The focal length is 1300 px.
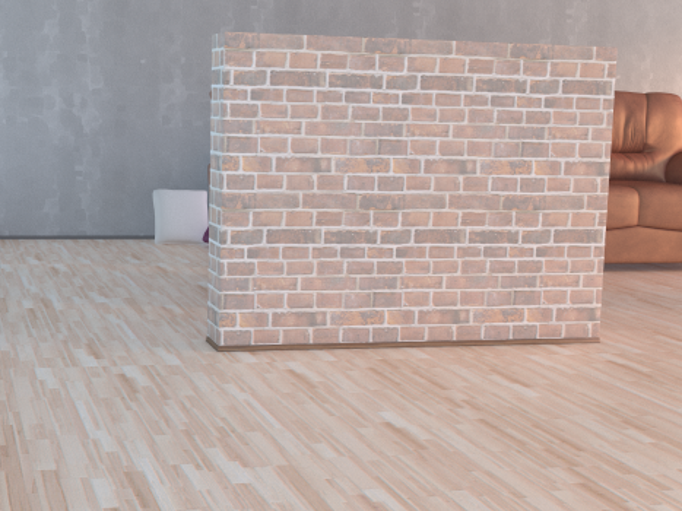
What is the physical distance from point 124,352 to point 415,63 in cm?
138

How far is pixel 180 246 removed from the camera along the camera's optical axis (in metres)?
7.55

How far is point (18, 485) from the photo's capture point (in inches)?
108

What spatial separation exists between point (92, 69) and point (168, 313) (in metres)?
3.01

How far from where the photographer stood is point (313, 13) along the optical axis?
8042mm

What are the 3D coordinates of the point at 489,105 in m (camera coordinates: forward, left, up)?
(4.52, -0.51, 0.51)

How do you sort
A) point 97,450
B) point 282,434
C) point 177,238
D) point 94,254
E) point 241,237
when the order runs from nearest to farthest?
point 97,450
point 282,434
point 241,237
point 94,254
point 177,238

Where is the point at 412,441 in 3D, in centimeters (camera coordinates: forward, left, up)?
(324, -18, -47)

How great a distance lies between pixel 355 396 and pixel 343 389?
99 mm

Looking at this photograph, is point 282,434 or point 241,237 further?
point 241,237

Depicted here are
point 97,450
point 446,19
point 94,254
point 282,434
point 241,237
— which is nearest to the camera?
point 97,450

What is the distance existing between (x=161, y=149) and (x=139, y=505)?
539 centimetres

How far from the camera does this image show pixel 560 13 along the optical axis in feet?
28.0

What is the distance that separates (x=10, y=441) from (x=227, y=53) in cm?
164

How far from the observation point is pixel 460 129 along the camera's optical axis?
450cm

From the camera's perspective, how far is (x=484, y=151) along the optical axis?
454 cm

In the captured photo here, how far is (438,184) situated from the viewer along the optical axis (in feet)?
14.8

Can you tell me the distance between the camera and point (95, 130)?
25.4 ft

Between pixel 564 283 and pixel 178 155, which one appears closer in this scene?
pixel 564 283

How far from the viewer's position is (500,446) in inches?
127

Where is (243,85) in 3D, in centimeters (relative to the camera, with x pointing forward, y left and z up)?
(426, 32, 56)

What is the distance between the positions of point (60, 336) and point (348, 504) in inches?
82.3
